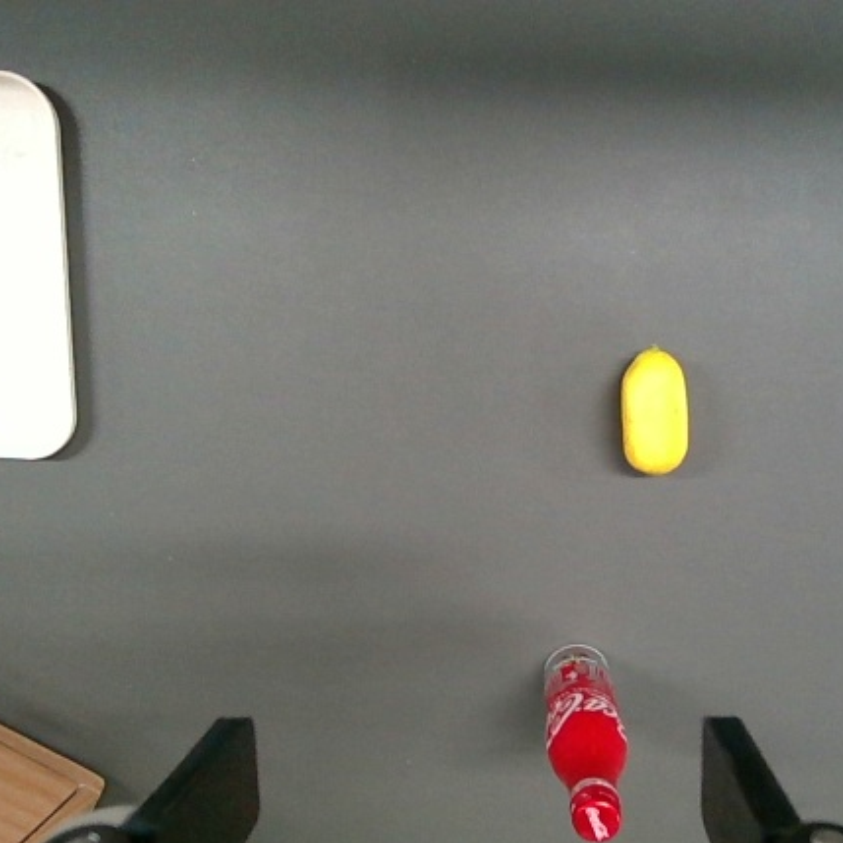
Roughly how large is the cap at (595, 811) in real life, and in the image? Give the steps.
Real size ≈ 3.1 cm
Opposite edges: (595, 781), (595, 842)
Apparent size = 842 - 781 = 61 px
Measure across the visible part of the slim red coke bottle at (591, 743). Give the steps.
Real size ≈ 5.0 cm
Opposite edges: (547, 745), (625, 742)
Apparent size = √((625 - 547)² + (745 - 742)²) = 78 px
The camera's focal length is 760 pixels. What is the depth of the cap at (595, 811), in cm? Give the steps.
Distance from the camera = focal length × real size / apparent size = 760 × 3.1 / 61 = 38.6 cm
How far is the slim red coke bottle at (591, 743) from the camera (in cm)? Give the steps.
Distance from the camera = focal length × real size / apparent size = 760 × 5.0 / 78 = 48.7 cm
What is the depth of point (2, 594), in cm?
58.4
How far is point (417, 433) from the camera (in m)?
0.56
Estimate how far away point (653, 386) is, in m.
0.51
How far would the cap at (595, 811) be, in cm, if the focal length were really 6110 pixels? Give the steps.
Distance from the camera = focal length × real size / apparent size = 6110 × 3.1 / 61 = 310.5 cm
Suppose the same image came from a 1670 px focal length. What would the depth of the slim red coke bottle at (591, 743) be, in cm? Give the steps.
Distance from the camera = focal length × real size / apparent size = 1670 × 5.0 / 78 = 107.1 cm
